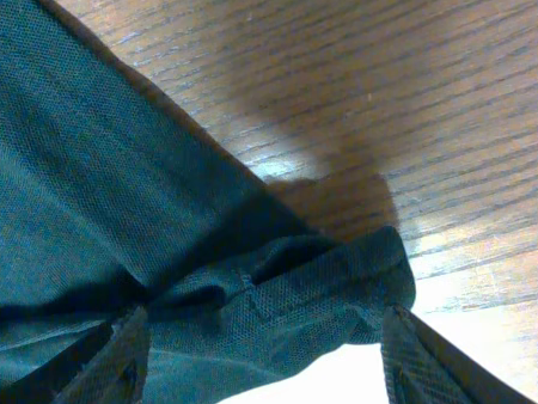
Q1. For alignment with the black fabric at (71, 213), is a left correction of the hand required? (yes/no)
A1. Yes.

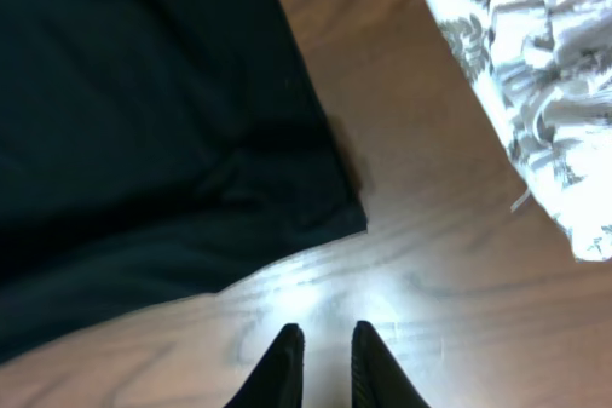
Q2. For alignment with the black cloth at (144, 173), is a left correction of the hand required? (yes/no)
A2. Yes.

